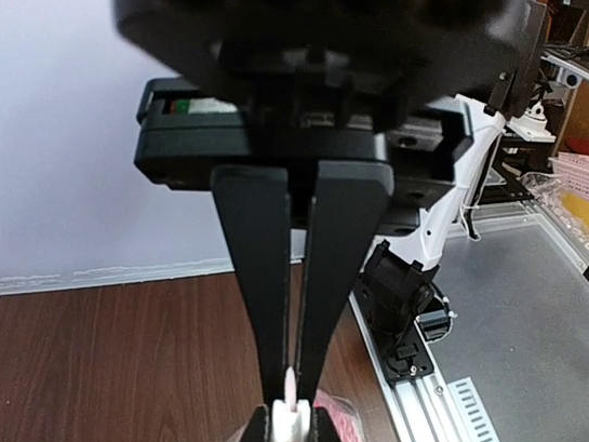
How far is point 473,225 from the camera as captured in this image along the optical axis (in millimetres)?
697

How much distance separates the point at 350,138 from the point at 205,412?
42.6 cm

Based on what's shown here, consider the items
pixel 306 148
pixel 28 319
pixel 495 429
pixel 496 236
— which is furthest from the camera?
pixel 496 236

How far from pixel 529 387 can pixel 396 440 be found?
0.722ft

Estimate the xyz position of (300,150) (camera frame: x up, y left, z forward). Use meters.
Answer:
(0.017, -0.002, 0.089)

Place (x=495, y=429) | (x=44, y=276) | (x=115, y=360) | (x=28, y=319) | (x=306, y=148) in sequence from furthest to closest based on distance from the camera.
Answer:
1. (x=44, y=276)
2. (x=28, y=319)
3. (x=115, y=360)
4. (x=495, y=429)
5. (x=306, y=148)

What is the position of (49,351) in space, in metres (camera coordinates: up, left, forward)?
(-0.198, 0.377, 0.445)

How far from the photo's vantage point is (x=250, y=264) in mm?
91

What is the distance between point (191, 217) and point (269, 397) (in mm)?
520

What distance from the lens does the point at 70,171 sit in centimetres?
48.6

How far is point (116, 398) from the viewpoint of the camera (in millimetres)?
405

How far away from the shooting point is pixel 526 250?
2.102 feet

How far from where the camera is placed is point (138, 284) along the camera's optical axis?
56.8 cm

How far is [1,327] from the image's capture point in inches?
18.32

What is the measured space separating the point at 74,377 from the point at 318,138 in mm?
518

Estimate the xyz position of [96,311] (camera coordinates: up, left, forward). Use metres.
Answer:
(-0.145, 0.320, 0.516)

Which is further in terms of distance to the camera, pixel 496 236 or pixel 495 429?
pixel 496 236

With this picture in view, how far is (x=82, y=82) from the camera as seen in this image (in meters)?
0.42

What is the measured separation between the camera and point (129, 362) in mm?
451

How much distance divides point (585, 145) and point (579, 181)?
1843 mm

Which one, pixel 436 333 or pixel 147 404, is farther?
pixel 436 333

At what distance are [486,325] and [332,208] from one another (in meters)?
0.54

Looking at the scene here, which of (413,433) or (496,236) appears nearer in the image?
(413,433)
